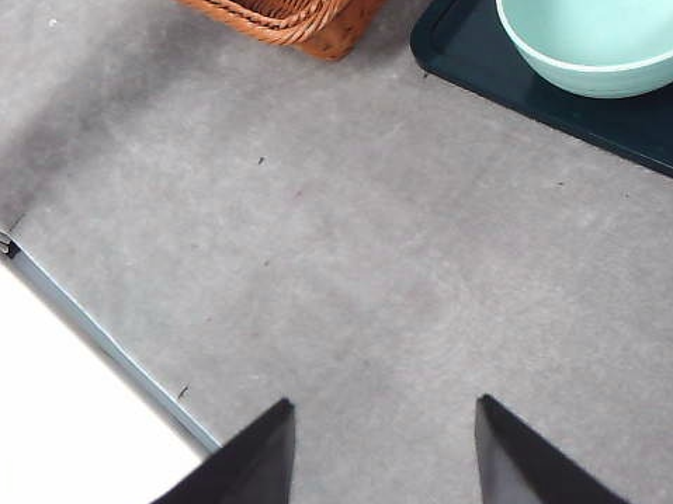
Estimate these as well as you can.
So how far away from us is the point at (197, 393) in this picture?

Its depth is about 383 mm.

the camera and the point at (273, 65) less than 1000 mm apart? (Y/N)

Y

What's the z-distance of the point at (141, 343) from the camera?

It's roughly 415 mm from the lens.

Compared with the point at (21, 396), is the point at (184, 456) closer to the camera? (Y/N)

Y

